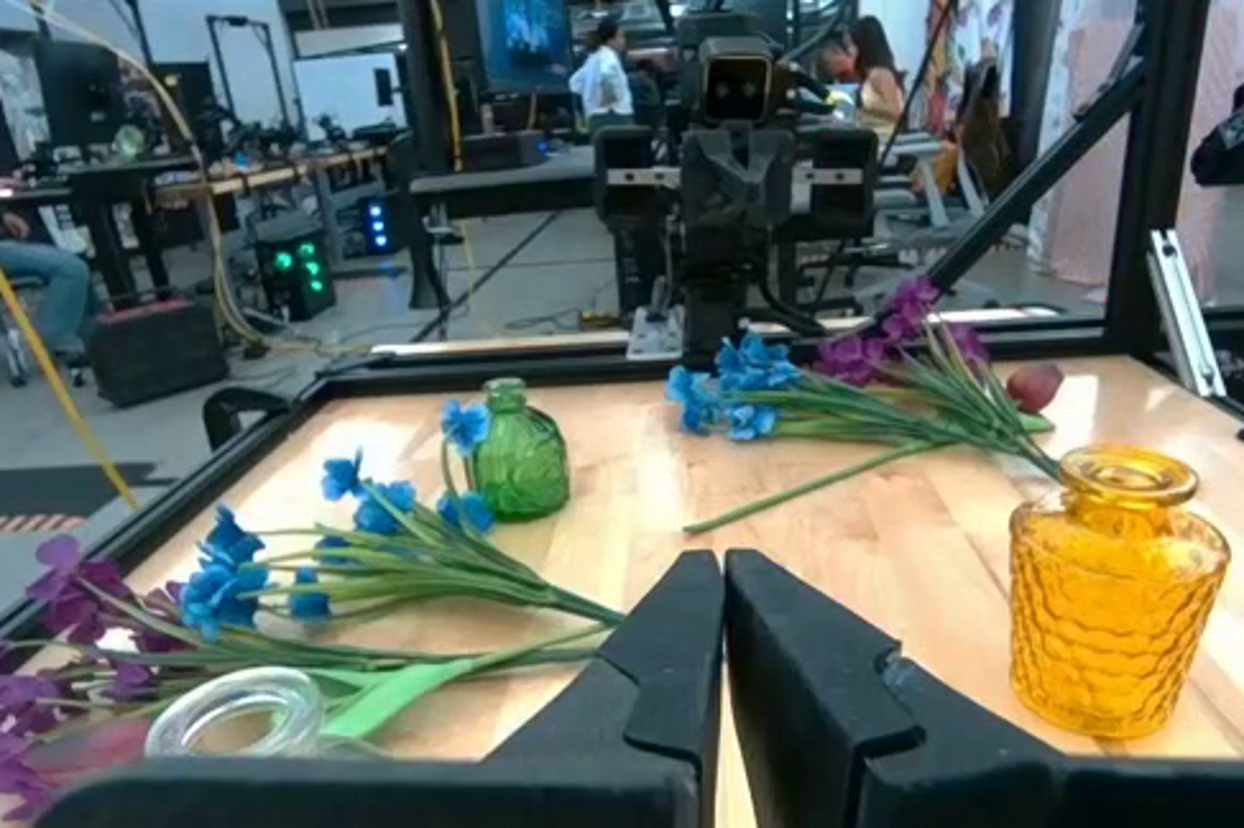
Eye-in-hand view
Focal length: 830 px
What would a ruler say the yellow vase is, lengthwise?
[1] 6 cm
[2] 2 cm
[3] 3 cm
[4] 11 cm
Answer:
[4]
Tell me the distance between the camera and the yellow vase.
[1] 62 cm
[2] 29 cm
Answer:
[2]
